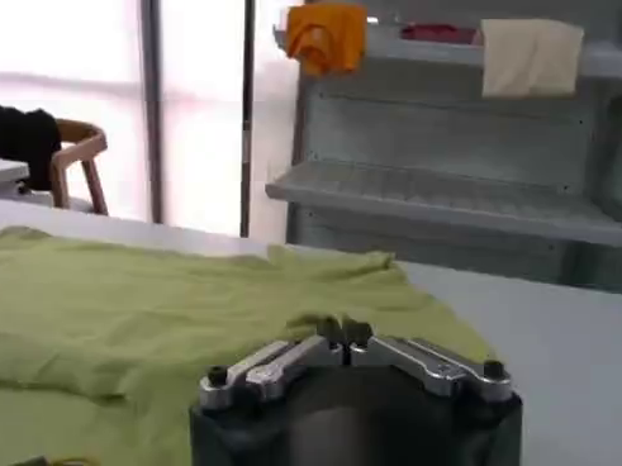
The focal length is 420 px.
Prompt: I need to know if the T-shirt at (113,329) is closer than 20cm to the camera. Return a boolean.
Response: False

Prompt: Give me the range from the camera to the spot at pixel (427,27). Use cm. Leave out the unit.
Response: 102.8

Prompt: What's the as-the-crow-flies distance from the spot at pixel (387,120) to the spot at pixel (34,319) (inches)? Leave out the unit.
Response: 45.9

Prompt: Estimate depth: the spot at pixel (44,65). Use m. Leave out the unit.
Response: 1.879

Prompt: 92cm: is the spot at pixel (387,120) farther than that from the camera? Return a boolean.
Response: True

